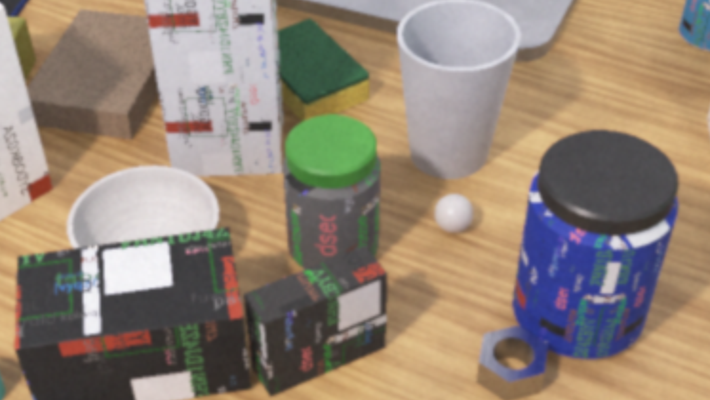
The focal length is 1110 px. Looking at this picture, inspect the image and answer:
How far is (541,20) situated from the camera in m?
0.95

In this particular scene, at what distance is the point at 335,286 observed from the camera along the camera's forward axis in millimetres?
643

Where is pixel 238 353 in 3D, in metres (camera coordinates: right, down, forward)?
(-0.069, 0.091, 0.649)

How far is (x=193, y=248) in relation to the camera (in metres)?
0.67

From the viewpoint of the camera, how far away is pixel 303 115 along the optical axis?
2.795 feet

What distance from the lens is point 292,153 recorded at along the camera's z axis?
69.0 cm

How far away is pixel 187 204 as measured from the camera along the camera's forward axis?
769mm

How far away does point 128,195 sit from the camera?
771 millimetres

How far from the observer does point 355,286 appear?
0.64 metres

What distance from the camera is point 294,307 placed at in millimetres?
632
